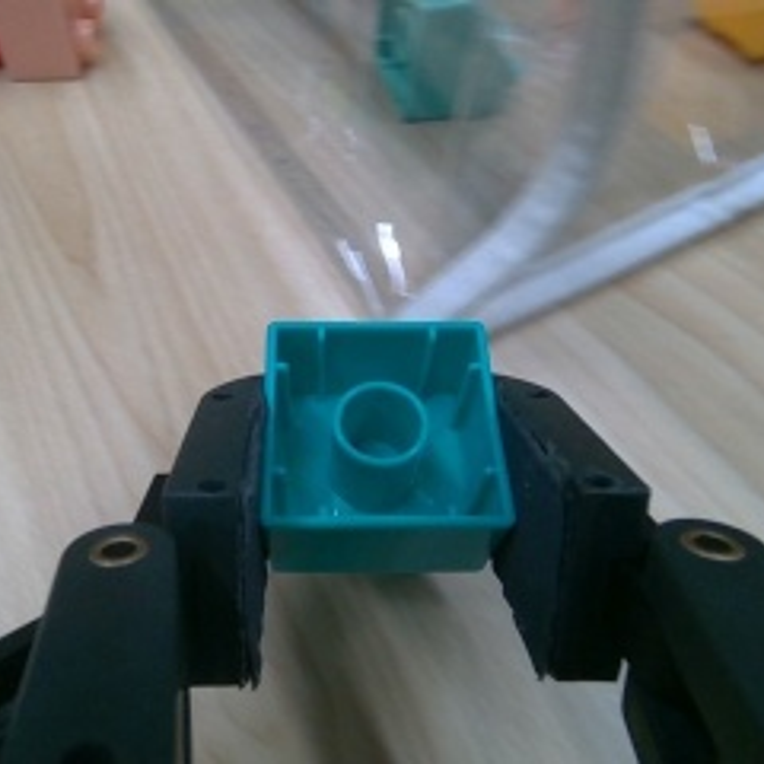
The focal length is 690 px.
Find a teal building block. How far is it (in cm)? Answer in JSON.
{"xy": [386, 485], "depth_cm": 8.2}
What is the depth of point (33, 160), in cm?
17.6
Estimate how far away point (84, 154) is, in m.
0.177
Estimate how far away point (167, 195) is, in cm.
17.0
